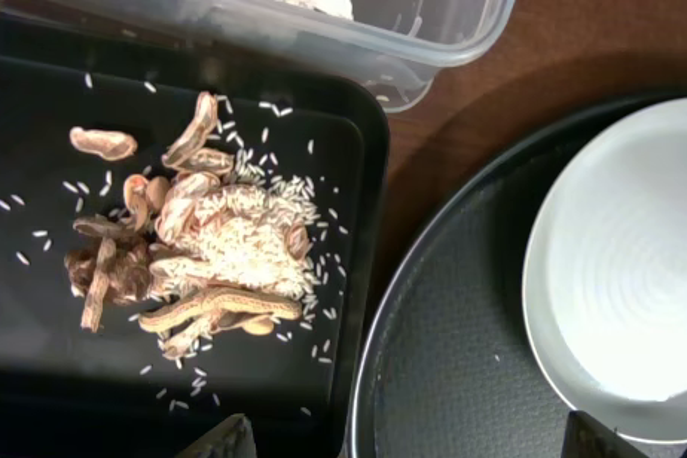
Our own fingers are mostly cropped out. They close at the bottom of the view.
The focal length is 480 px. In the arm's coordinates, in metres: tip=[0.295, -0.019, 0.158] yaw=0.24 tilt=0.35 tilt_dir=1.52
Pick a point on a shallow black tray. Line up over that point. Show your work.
Shallow black tray: pixel (26, 402)
Spot straight below the gripper: (379, 301)
Gap right in the picture ≈ -0.182 m
Gap up in the picture ≈ -0.053 m
Picture right, in the arm's axes = (cos(yaw), sin(yaw)) = (cos(0.24), sin(0.24)) = (0.971, 0.238)
Picture up, in the arm's axes = (-sin(yaw), cos(yaw)) = (-0.238, 0.971)
Move = gap right × picture right + gap up × picture up = -0.182 × (0.971, 0.238) + (-0.053) × (-0.238, 0.971) = (-0.164, -0.095) m
New position = tip + move = (0.295, -0.019) + (-0.164, -0.095) = (0.131, -0.114) m
Distance to move = √((-0.164)² + (-0.095)²) = 0.190 m
Lined up to begin with (within 0.02 m)? 0.190 ≥ 0.02, so no
